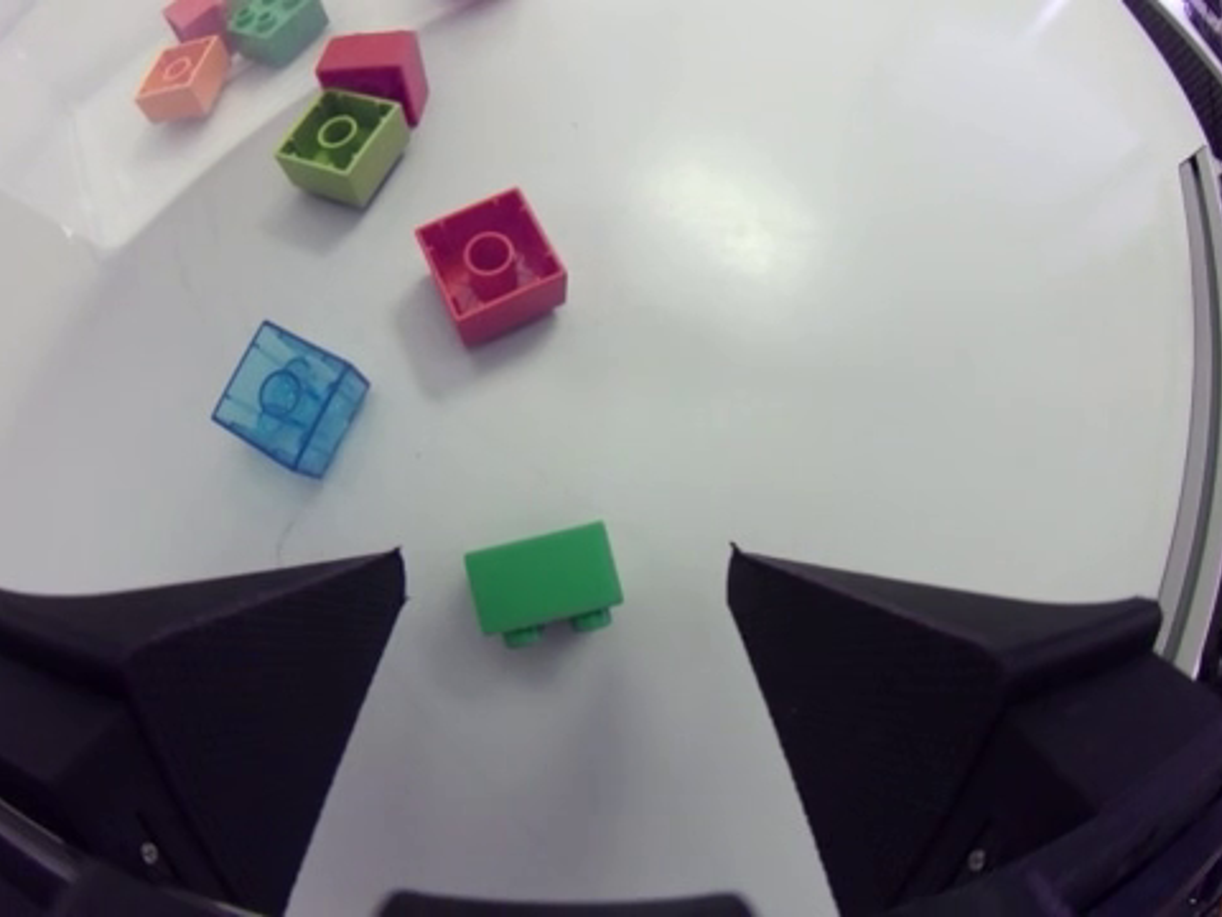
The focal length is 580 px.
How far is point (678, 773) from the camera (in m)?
0.138
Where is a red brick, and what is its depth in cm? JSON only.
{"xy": [492, 263], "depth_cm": 15.7}
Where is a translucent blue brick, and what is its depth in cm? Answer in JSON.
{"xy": [291, 398], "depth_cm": 14.0}
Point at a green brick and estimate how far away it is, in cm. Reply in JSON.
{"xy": [546, 584], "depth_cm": 12.1}
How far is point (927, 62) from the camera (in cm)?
20.5
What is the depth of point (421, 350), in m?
0.164
